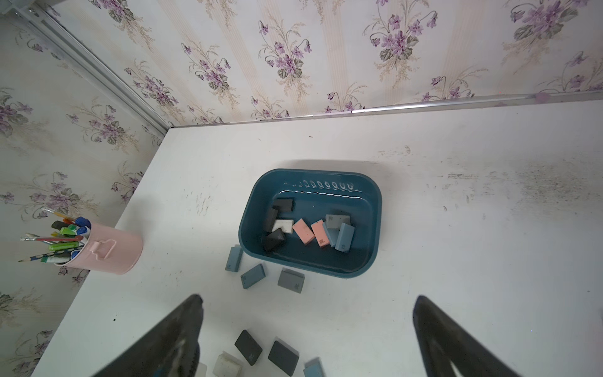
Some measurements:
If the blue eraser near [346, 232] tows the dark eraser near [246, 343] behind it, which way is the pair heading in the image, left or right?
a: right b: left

a

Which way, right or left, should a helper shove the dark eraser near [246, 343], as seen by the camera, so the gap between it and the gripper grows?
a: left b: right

a

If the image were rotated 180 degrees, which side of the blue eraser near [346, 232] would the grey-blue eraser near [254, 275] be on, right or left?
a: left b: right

b

